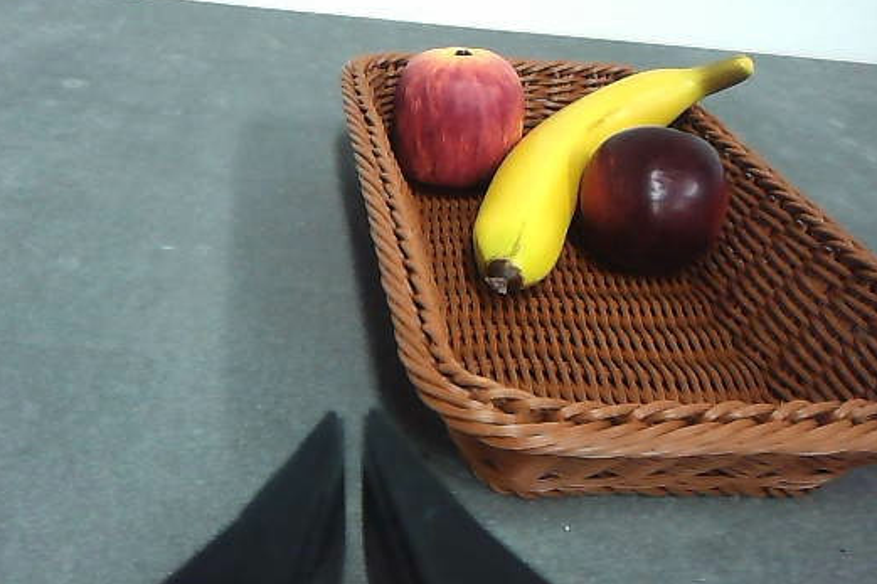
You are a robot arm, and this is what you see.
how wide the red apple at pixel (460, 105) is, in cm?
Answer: 7 cm
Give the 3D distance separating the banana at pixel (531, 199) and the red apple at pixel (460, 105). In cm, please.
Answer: 7 cm
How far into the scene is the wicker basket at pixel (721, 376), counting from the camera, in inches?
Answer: 12 in
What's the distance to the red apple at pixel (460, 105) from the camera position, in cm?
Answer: 38 cm
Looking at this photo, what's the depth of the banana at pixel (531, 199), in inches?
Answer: 13 in
